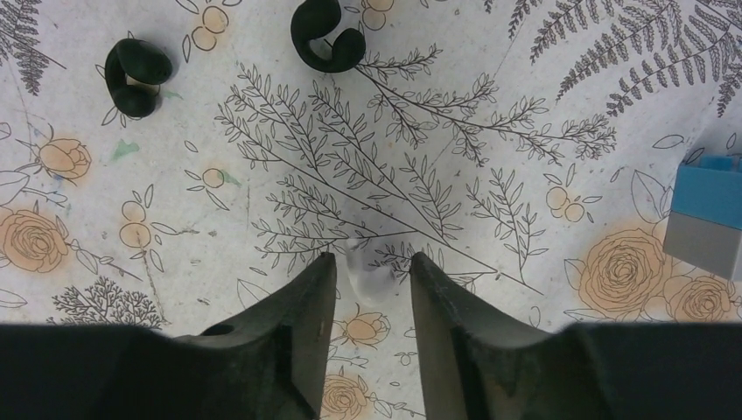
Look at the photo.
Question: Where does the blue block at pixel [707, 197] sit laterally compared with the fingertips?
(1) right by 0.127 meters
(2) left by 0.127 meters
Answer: (1)

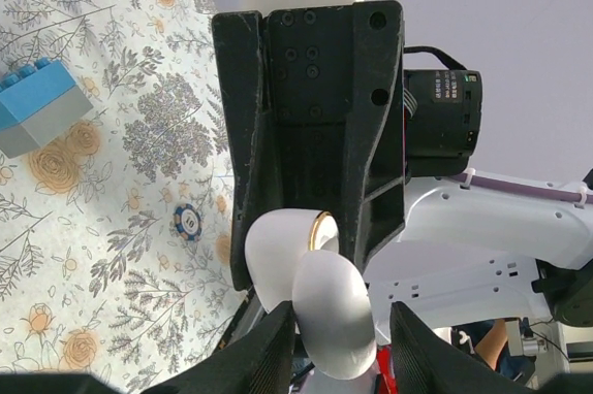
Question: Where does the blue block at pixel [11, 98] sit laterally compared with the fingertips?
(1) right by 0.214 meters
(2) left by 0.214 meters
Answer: (2)

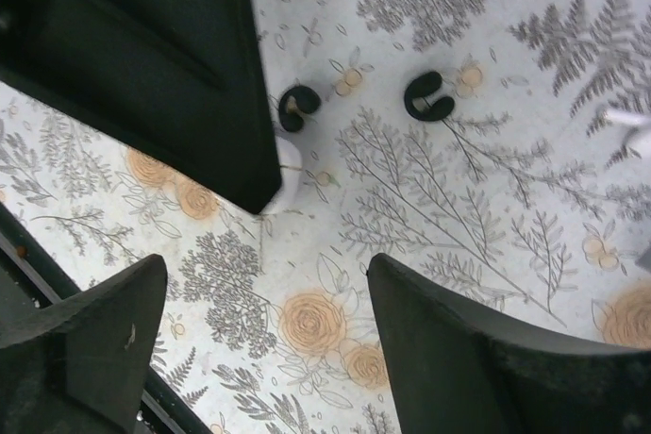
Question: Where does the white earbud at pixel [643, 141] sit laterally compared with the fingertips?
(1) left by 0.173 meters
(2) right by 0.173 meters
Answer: (2)

